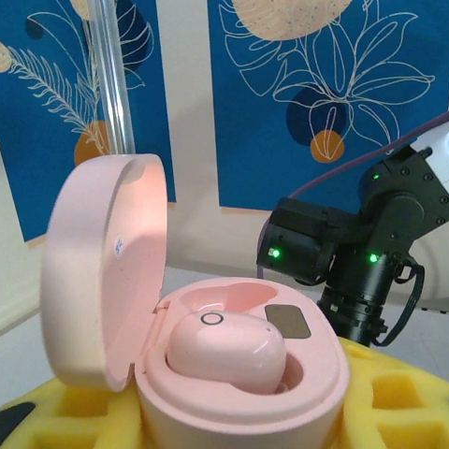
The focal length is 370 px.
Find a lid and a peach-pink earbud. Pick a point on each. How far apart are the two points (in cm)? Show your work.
Lid: pixel (129, 201), depth: about 7.5 cm
Peach-pink earbud: pixel (233, 348), depth: about 6.2 cm
Difference across the image: about 3.3 cm
Depth difference = 7.5 - 6.2 = 1.3 cm
Distance = sqrt(difference across the image^2 + depth difference^2) = sqrt(3.3^2 + 1.3^2) = 3.5 cm
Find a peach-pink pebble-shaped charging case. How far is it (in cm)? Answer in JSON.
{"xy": [85, 250], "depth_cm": 4.8}
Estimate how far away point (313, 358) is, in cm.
6.7
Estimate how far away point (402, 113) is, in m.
0.605
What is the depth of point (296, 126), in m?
0.683
